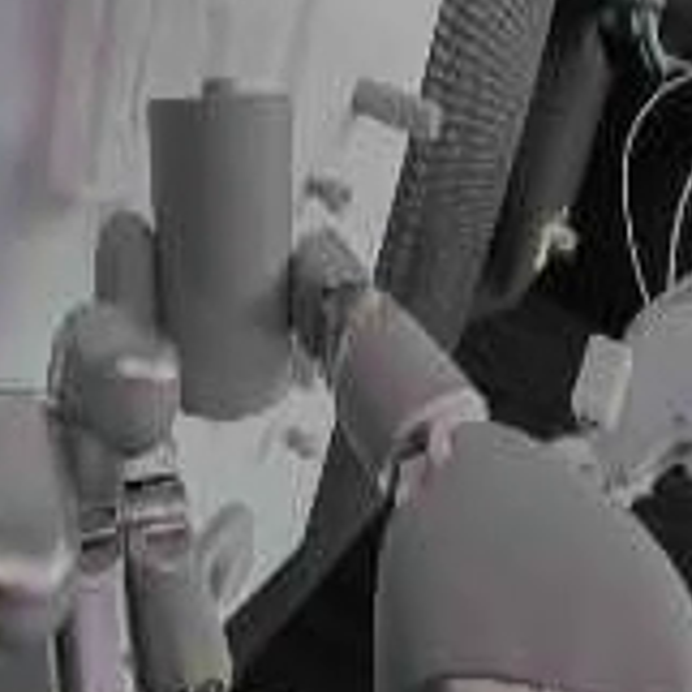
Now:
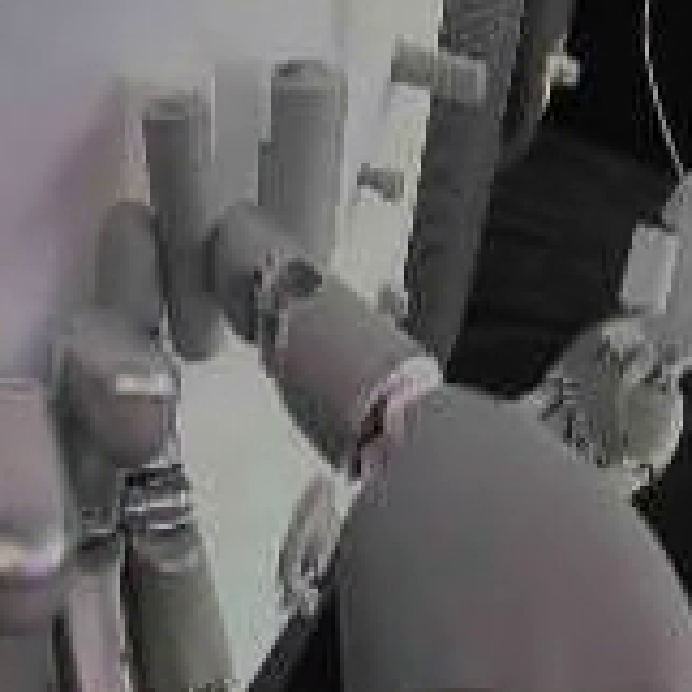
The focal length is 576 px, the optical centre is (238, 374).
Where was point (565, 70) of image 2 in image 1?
[562, 238]
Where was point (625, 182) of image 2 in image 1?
hidden
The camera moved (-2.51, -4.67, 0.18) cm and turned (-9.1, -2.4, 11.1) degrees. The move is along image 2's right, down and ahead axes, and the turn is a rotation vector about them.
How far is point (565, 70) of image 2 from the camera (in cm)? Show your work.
In image 1: (562, 238)
Lens distortion: too large to triangulate
Depth by eye ≈ 141.8 cm
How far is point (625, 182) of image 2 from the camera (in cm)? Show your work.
In image 1: hidden, so can't triangulate
Depth by eye ≈ 171.4 cm
